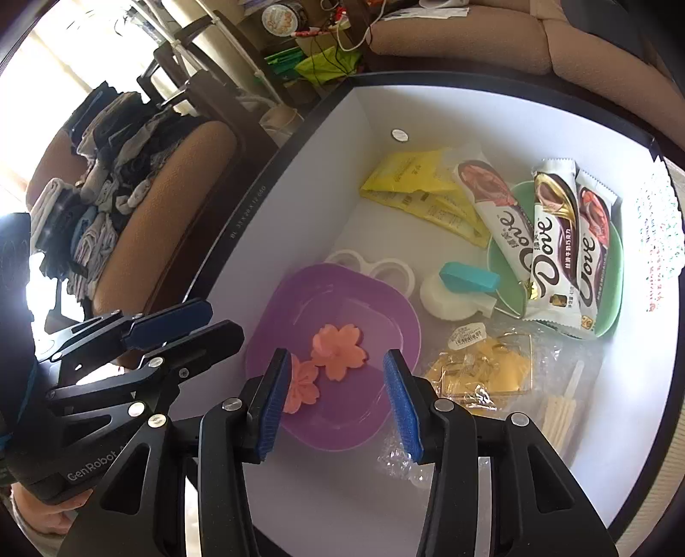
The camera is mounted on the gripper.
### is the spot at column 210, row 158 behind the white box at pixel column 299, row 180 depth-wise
yes

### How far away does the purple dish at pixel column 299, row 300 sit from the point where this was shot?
8.4 inches

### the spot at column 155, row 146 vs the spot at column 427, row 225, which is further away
the spot at column 155, row 146

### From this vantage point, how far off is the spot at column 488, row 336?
6.2 inches

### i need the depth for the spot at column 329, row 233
10.0 inches

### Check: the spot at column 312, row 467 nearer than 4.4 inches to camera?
no

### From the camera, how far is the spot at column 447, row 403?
2.9 inches

